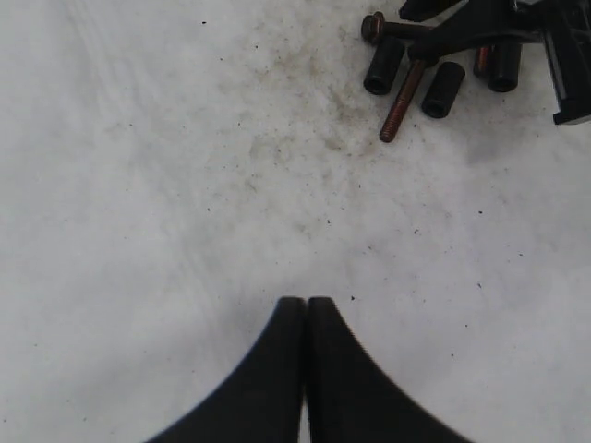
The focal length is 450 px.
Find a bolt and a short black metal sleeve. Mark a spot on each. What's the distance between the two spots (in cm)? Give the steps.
Bolt: at (399, 110), depth ≈ 28.9 cm
Short black metal sleeve: at (440, 97), depth ≈ 28.9 cm
Offset in the image plane ≈ 2.7 cm
Depth offset = 28.9 − 28.9 = 0.0 cm
Straight-line distance = √(offset in the image plane² + depth offset²) = √(2.7² + 0.0²) = 2.7 cm
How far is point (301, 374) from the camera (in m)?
0.092
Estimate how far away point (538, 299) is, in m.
0.277
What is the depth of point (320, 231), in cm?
26.3
